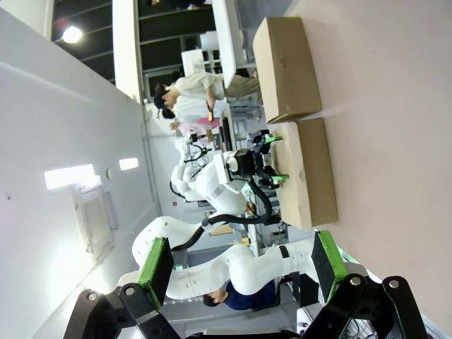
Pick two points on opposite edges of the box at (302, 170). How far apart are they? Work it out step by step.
Real size ≈ 24.1 cm
Edge pixels: (295, 122), (311, 227)
Size in pixels = √((311 − 295)² + (227 − 122)²) = 106 px
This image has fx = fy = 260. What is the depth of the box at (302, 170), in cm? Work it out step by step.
Distance from the camera = focal length × real size / size in pixels = 260 × 24.1 / 106 = 59.1 cm
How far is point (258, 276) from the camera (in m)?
0.80
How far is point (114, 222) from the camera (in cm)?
323.3
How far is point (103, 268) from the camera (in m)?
2.63
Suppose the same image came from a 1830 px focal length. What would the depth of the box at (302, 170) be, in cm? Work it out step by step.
Distance from the camera = focal length × real size / size in pixels = 1830 × 24.1 / 106 = 416.1 cm
